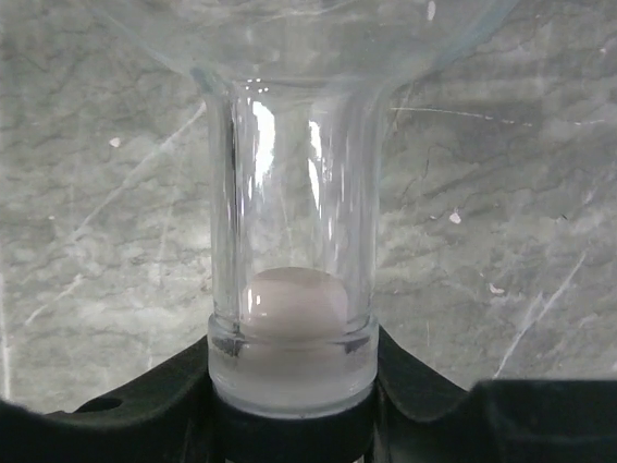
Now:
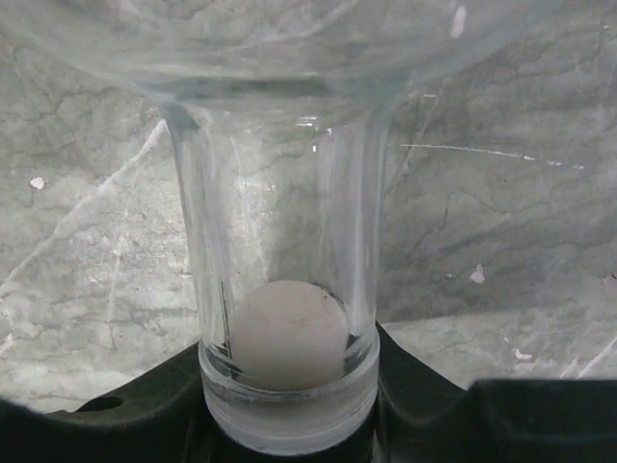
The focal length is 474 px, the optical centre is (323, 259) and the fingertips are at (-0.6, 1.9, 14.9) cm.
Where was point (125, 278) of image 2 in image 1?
[175, 222]
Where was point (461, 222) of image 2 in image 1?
[440, 171]
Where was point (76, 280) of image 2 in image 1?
[136, 224]
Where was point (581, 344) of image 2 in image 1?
[544, 279]
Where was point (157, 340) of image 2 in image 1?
[197, 278]
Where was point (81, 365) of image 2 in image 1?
[133, 302]
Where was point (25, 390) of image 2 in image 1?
[85, 326]
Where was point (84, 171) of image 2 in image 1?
[151, 132]
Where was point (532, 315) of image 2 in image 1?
[501, 252]
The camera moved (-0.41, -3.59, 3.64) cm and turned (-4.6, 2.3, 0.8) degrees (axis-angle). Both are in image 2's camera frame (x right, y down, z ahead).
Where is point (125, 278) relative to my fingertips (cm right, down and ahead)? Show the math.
Same point in image 1: (175, 222)
Lens distortion: small
Corrected for the turn = (175, 222) rotated by (4.6, -2.3, -0.8) degrees = (152, 185)
Disparity in y = 185 - 278 = -93 px
Pixels from centre = 185 - 259 = -74 px
Depth = (focal length * move down - pixels from centre * move ahead) / disparity = (474 * (-3.59) - (-74) * 3.64) / (-93) = (-1701.66 - (-269.36)) / (-93) = -1432.3 / (-93) = 15.4 cm
Right of the camera = (x - centre x) * depth / focal length = (125 - 323) * 15.4 / 474 = -6.4 cm
Down from the camera = (y - centre y) * depth / focal length = (278 - 259) * 15.4 / 474 = 0.6 cm
From the fingertips = (right, down, depth) - fingertips = (-6.4, 0.6, 15.4) - (-0.6, 1.9, 14.9) = (-5.8, -1.3, 0.5) cm
Between the fingers? no
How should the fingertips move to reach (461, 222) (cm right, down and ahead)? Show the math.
Same point in image 1: (440, 171)
Lens distortion: small
Corrected for the turn = (440, 171) rotated by (4.6, -2.3, -0.8) degrees = (420, 130)
Disparity in y = 130 - 222 = -92 px
Pixels from centre = 130 - 259 = -129 px
Depth = (focal length * move down - pixels from centre * move ahead) / disparity = (474 * (-3.59) - (-129) * 3.64) / (-92) = (-1701.66 - (-469.56)) / (-92) = -1232.1 / (-92) = 13.4 cm
Right of the camera = (x - centre x) * depth / focal length = (461 - 323) * 13.4 / 474 = 3.9 cm
Down from the camera = (y - centre y) * depth / focal length = (222 - 259) * 13.4 / 474 = -1.0 cm
From the fingertips = (right, down, depth) - fingertips = (3.9, -1.0, 13.4) - (-0.6, 1.9, 14.9) = (4.5, -2.9, -1.5) cm
Between the fingers? no
